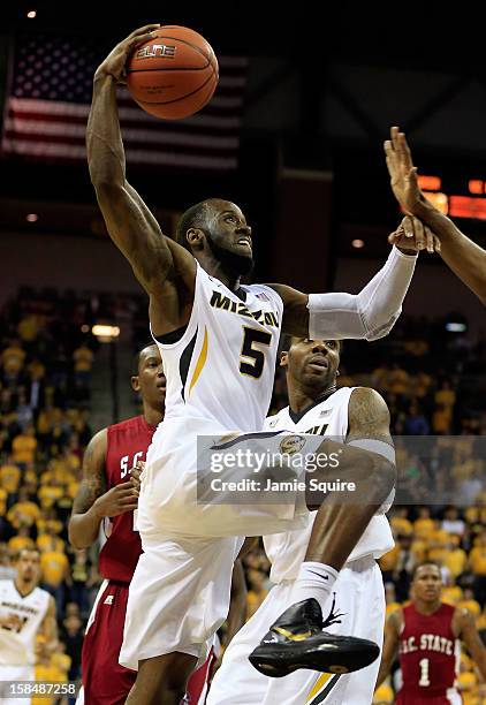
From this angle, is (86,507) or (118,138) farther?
(86,507)

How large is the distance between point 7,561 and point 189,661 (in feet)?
23.1

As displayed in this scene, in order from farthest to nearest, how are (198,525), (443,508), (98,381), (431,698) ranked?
(98,381)
(443,508)
(431,698)
(198,525)

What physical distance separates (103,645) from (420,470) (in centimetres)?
881

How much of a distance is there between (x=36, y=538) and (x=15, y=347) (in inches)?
216

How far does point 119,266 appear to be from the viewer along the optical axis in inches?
844

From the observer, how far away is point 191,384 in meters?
4.38

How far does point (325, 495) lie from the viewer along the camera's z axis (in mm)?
3938

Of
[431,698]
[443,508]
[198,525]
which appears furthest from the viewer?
[443,508]

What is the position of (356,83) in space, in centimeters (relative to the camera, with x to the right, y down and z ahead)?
(186, -441, 1845)

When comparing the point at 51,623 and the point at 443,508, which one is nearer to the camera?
the point at 51,623

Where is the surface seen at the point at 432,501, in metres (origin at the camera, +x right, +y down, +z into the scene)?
(2.42, 1.91, 14.38)

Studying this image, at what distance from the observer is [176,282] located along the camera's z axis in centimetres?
445

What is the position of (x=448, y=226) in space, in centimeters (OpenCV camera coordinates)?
(87, -53, 477)

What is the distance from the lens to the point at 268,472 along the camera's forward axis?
3.97 m

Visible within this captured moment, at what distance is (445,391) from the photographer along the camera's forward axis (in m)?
18.0

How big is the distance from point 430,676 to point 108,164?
5.50 m

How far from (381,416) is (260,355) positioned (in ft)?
2.94

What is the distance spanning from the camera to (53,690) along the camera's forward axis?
7.01 metres

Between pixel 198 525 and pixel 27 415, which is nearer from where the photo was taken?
pixel 198 525

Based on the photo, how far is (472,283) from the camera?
4703 millimetres

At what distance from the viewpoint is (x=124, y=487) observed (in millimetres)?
5379

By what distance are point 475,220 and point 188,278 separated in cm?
1444
